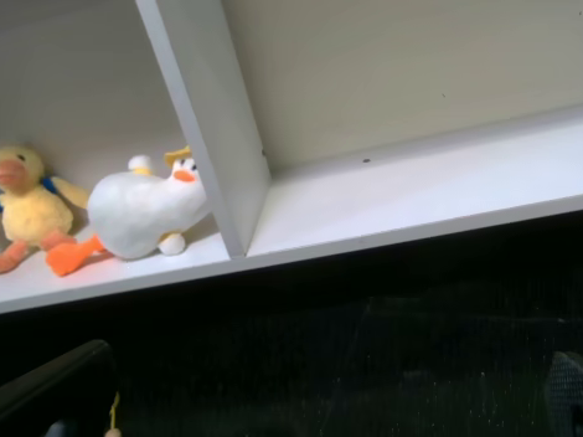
Query: Would a person facing the camera need to reach to their left to get the yellow plush duck at 22,202?
Result: no
Query: Would the yellow plush duck at 22,202 be right of centre in a horizontally flipped copy of this image?
Result: yes
Query: If the white plush duck at 138,215 were reflected across the gripper in the camera view, which side of the gripper would it end up on, left or right?
Result: right
